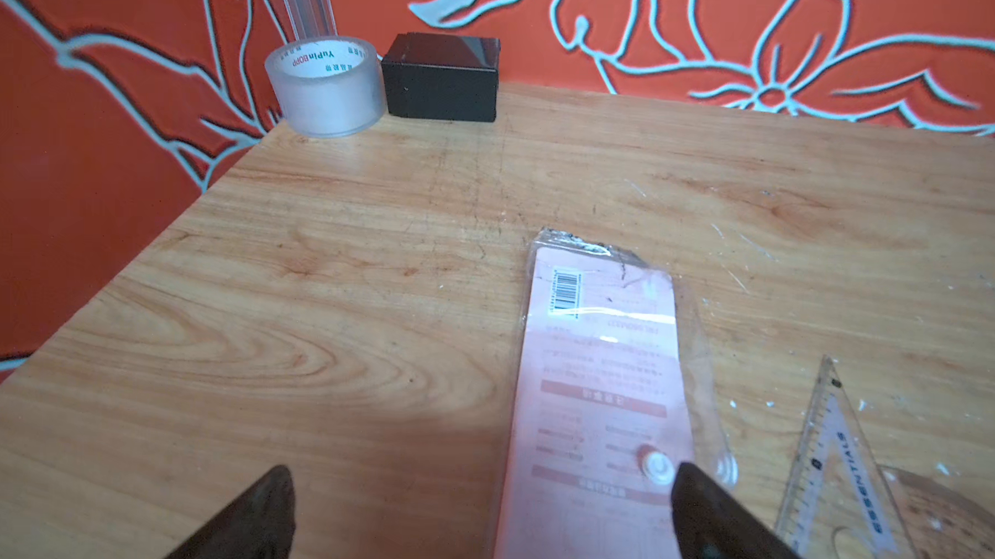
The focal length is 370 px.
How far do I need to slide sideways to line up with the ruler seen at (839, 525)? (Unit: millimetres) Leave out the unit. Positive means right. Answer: 147
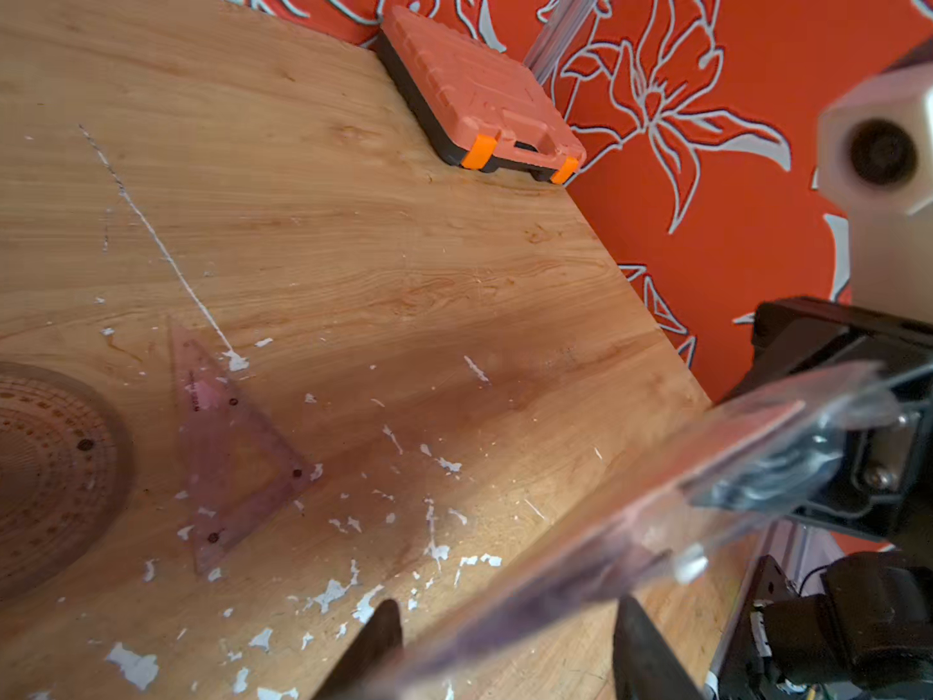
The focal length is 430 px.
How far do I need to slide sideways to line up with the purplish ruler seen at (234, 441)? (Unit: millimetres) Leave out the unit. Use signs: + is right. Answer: -144
